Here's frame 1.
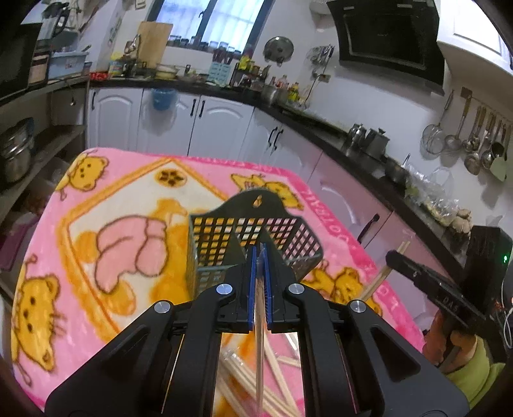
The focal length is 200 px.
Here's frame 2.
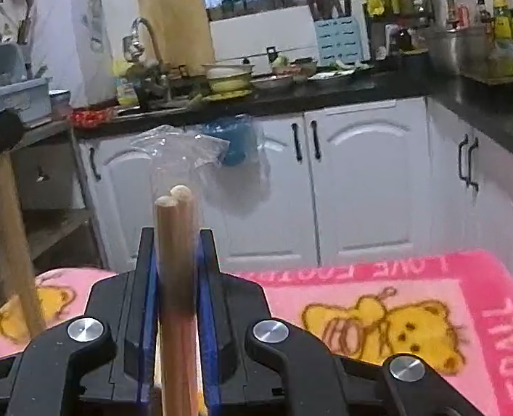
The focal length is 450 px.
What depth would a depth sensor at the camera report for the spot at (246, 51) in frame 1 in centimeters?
Along the camera's viewing axis, the spot at (246, 51) in frame 1 is 150.9 cm out.
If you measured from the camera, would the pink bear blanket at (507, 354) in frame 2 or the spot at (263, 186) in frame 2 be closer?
Between the pink bear blanket at (507, 354) in frame 2 and the spot at (263, 186) in frame 2, the one more in the foreground is the pink bear blanket at (507, 354) in frame 2.
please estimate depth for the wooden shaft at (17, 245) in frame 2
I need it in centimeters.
The depth of the wooden shaft at (17, 245) in frame 2 is 20.7 cm.
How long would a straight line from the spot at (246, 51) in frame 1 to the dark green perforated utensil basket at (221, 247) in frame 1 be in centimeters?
Measured in 3D, the distance from the spot at (246, 51) in frame 1 to the dark green perforated utensil basket at (221, 247) in frame 1 is 197.6 cm.
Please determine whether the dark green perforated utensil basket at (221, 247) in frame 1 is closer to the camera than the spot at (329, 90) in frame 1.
yes
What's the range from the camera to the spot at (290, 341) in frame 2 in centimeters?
The camera sees the spot at (290, 341) in frame 2 at a depth of 8.2 cm.
